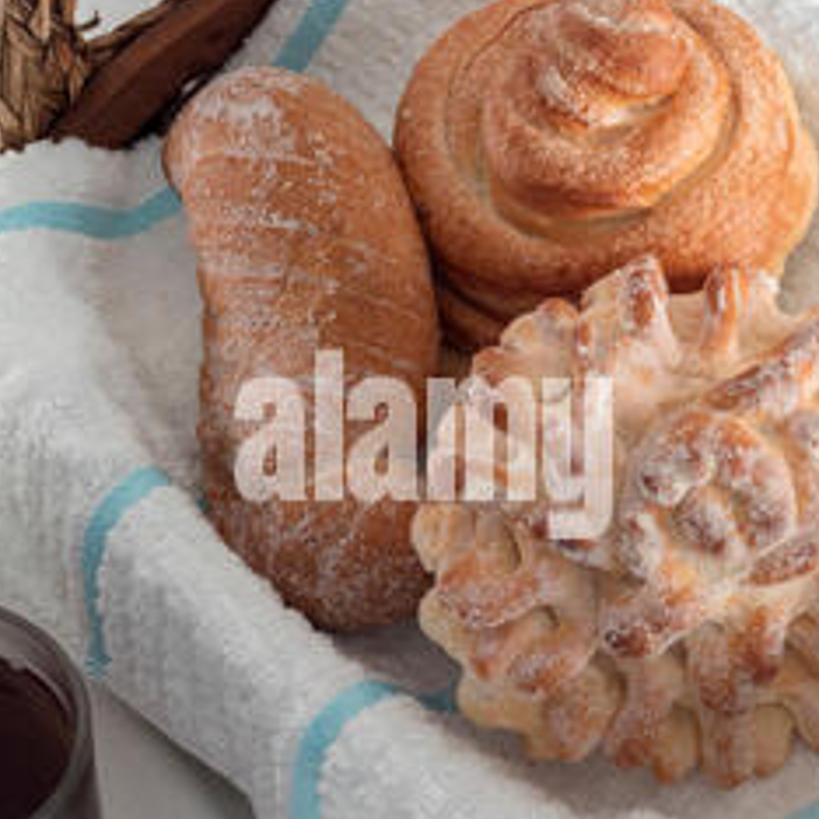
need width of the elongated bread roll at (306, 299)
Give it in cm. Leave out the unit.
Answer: 5.6
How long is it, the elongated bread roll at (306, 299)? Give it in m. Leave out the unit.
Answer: 0.141
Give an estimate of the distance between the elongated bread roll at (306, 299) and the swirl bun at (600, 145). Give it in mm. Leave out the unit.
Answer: 83
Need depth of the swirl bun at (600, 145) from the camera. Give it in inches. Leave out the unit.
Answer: 32.1
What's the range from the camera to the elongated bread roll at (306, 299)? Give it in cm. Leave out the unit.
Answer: 80.7
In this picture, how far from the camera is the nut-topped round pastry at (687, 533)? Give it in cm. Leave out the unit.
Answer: 73.9
